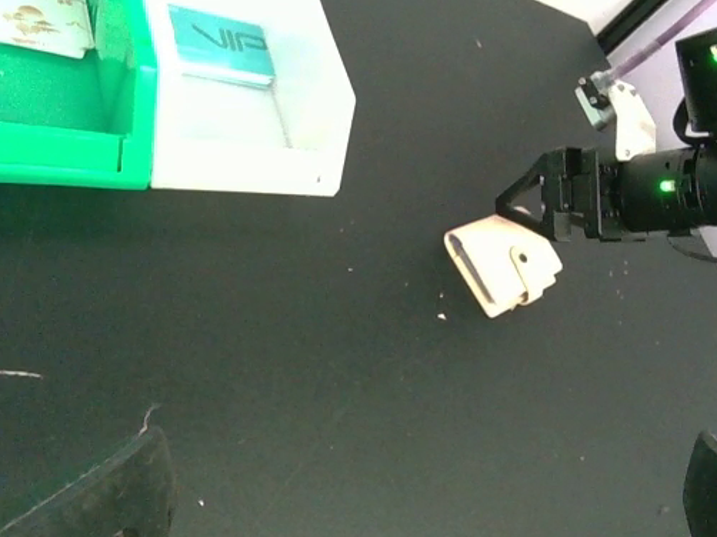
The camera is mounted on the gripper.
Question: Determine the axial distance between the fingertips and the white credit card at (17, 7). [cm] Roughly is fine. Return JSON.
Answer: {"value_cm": 29}

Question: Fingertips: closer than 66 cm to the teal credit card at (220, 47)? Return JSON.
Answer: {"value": true}

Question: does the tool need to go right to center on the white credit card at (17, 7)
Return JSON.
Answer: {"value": false}

